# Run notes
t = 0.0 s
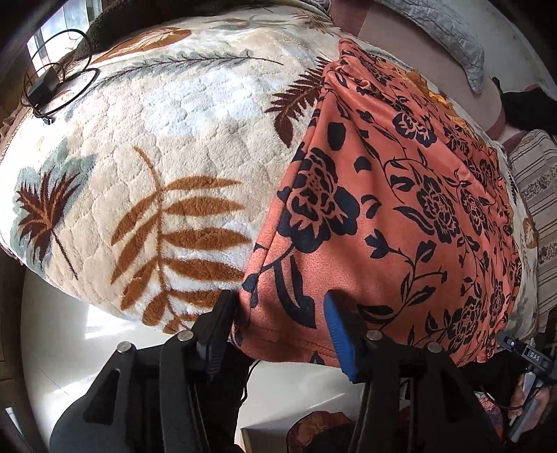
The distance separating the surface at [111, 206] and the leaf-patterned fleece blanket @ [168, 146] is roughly 0.055 m.
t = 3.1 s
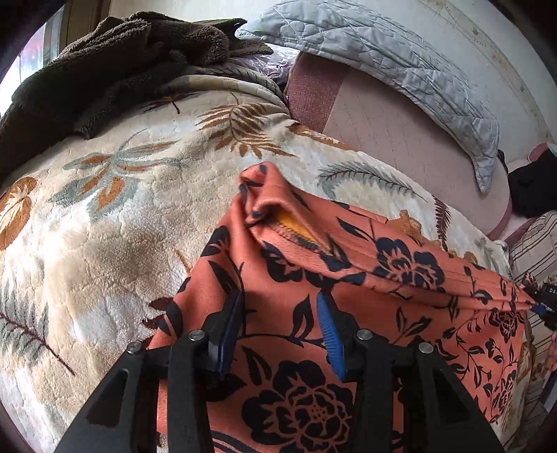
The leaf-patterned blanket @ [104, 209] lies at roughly 0.131 m from the camera.
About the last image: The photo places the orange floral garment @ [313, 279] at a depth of 0.140 m.
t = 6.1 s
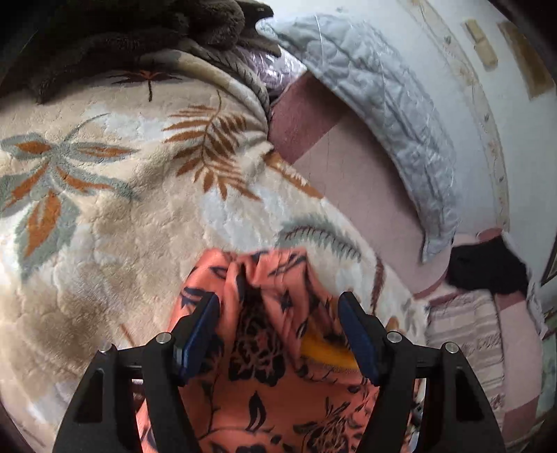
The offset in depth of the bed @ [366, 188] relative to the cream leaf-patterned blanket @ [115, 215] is 0.277 m.
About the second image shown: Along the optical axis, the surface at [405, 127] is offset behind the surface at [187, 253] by 0.177 m.
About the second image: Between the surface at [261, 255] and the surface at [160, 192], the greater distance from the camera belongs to the surface at [160, 192].
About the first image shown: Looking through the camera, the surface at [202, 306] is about 0.119 m away.
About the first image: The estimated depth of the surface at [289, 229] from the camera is 0.117 m.
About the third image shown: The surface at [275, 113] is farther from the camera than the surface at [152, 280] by 0.212 m.
